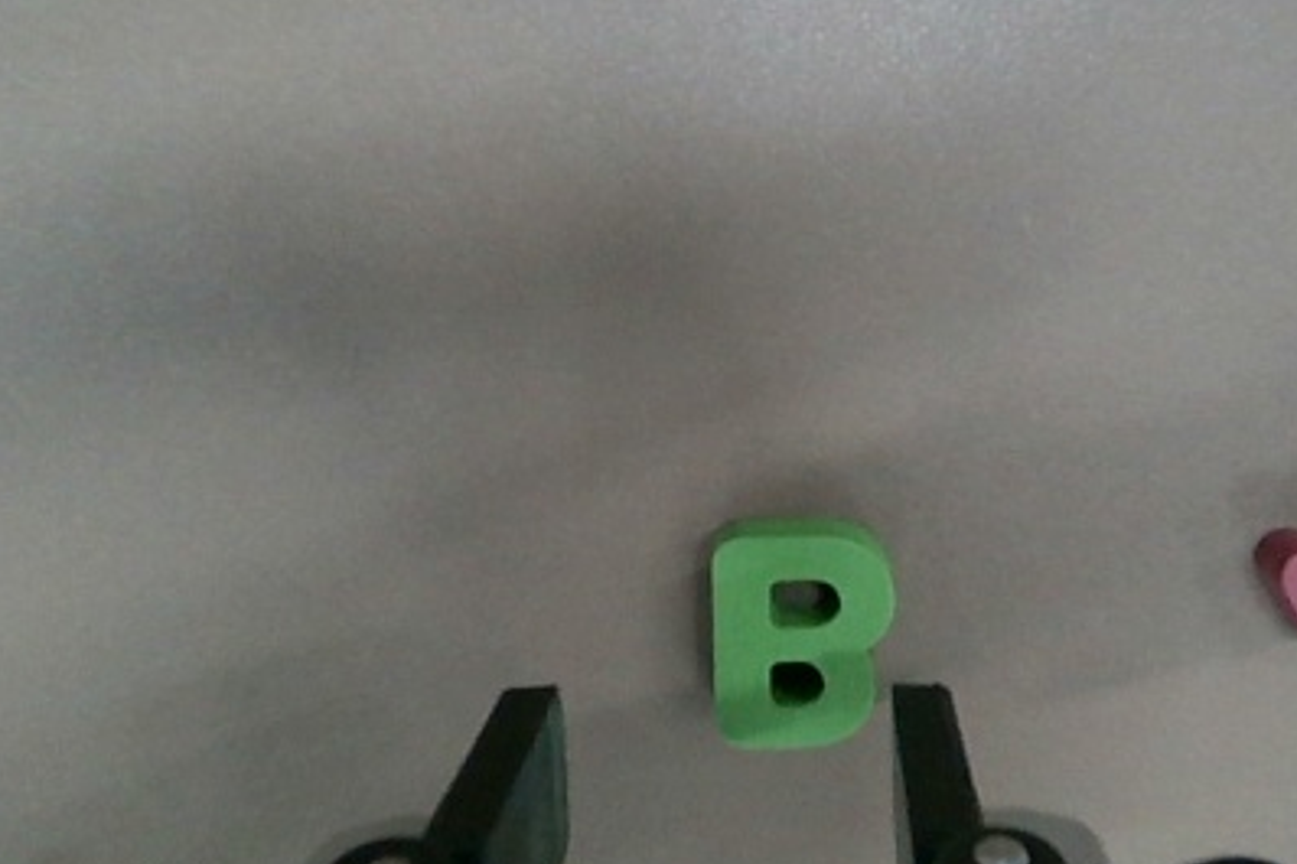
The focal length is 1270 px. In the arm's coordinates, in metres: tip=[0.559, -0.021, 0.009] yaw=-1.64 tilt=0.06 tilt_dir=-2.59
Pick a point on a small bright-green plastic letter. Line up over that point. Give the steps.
Small bright-green plastic letter: pixel (806, 591)
Where the gripper would land: (726, 719)
Error right in the image ~ 0.011 m
Error up in the image ~ 0.016 m
Image right, in the arm's axes = (cos(yaw), sin(yaw)) = (cos(-1.64), sin(-1.64)) = (-0.069, -0.998)
Image up, in the arm's axes = (-sin(yaw), cos(yaw)) = (0.998, -0.069)
Move = error right * image right + error up * image up = 0.011 * (-0.069, -0.998) + 0.016 * (0.998, -0.069) = (0.015, -0.012) m
Goal = tip + move = (0.559, -0.021) + (0.015, -0.012) = (0.574, -0.033) m
Length of the move = sqrt(0.015**2 + (-0.012)**2) = 0.019 m
Lined up already (within 0.02 m)? 0.019 < 0.02, so yes
